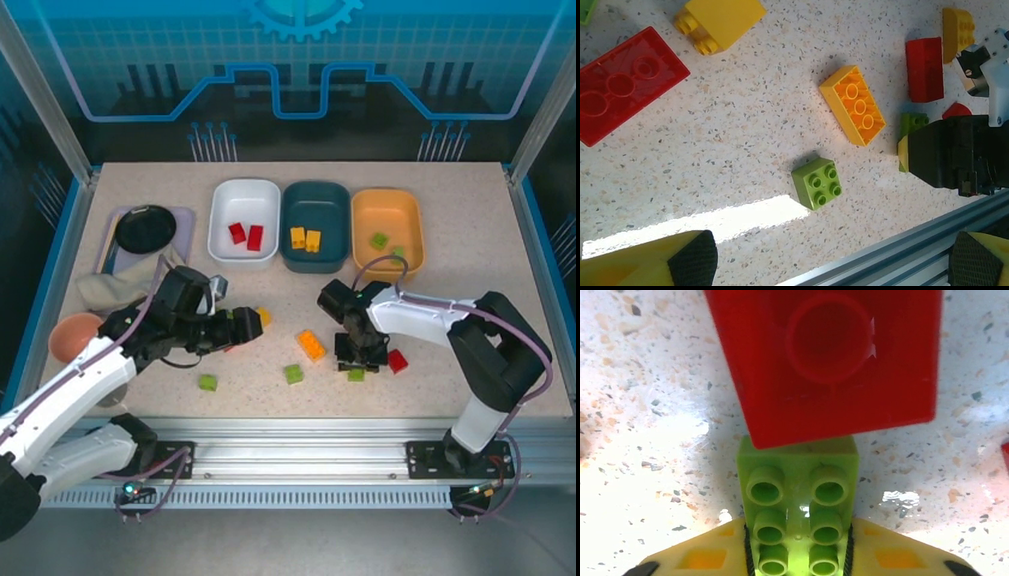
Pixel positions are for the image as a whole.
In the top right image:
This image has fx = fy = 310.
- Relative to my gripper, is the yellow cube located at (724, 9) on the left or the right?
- left
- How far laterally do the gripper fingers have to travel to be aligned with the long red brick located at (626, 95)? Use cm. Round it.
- left: 11 cm
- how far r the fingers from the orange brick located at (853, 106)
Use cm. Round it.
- 17 cm
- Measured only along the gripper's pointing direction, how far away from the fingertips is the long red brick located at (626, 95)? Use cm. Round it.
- 8 cm
